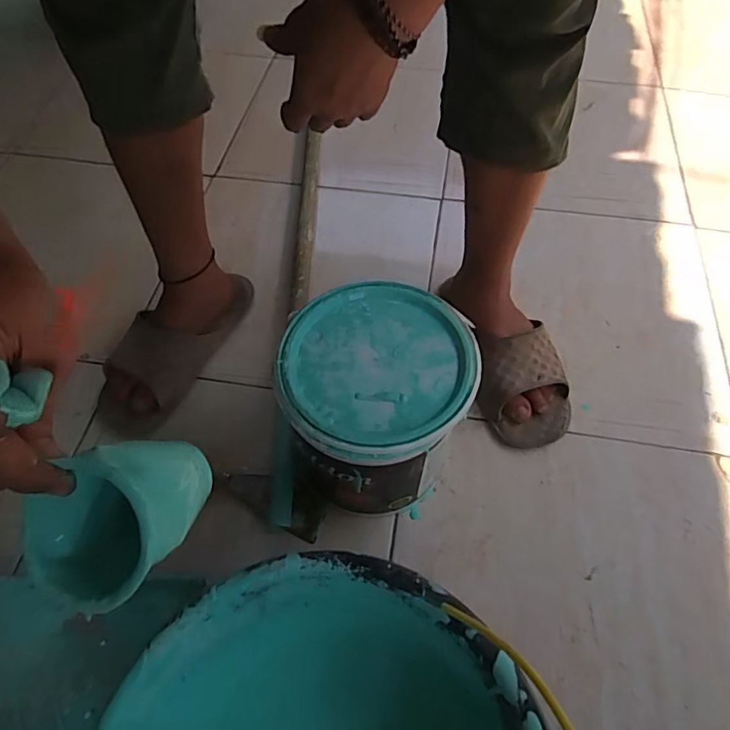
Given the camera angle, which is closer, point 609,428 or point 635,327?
point 609,428

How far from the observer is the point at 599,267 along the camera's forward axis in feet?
2.509

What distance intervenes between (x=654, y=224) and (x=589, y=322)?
228mm

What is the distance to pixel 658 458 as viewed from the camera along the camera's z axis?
1.989 ft

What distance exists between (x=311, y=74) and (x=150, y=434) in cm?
43.9

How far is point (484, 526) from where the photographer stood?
0.575 meters

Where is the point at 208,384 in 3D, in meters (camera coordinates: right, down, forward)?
(-0.203, 0.026, 0.668)

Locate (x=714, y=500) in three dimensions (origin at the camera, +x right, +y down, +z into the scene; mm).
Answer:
(396, 153, 584)

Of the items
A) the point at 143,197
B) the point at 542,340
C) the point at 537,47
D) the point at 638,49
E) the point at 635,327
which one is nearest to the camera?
the point at 537,47

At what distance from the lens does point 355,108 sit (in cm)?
39.1

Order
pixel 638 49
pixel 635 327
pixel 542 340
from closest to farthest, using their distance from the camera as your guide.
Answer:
pixel 542 340
pixel 635 327
pixel 638 49

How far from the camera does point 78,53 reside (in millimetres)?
472

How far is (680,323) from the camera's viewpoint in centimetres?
69.5

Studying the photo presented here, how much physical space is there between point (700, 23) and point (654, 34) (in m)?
0.560

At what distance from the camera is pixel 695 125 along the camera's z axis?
1176 millimetres

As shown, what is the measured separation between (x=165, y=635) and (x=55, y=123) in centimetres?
86.2

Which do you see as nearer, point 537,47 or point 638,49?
point 537,47

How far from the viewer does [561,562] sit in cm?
55.5

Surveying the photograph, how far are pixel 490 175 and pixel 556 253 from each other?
28.9cm

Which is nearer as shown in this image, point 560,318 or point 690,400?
point 690,400

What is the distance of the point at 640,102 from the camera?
991mm

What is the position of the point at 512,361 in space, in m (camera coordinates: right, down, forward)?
(0.177, -0.004, 0.622)

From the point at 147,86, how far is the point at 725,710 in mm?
790
